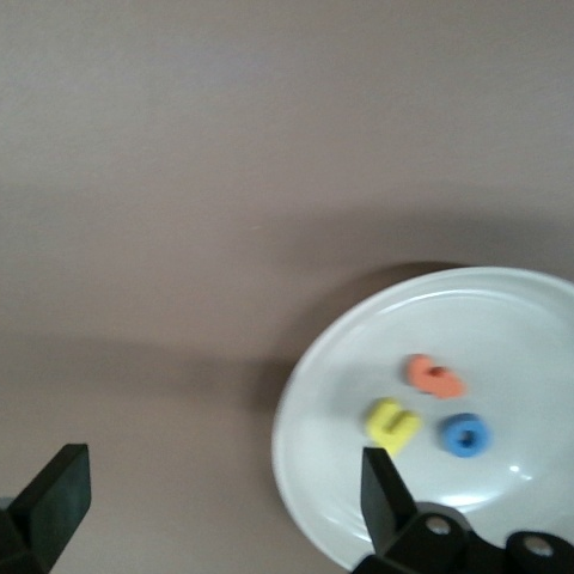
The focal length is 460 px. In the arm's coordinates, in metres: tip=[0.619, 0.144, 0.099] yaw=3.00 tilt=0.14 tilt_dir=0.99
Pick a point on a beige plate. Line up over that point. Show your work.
Beige plate: at (544, 395)
Spot straight below the gripper: (249, 351)
Offset right in the image ≈ 0.163 m
Offset up in the image ≈ -0.023 m
Image right, in the arm's axes = (cos(yaw), sin(yaw)) = (cos(3.00), sin(3.00)) = (-0.990, 0.141)
Image up, in the arm's axes = (-sin(yaw), cos(yaw)) = (-0.141, -0.990)
Move = offset right × image right + offset up × image up = 0.163 × (-0.990, 0.141) + (-0.023) × (-0.141, -0.990) = (-0.158, 0.046) m
New position = tip + move = (0.619, 0.144) + (-0.158, 0.046) = (0.461, 0.190) m
Length of the move = √((-0.158)² + 0.046²) = 0.165 m
Already lined up (within 0.02 m)? 0.165 ≥ 0.02, so no
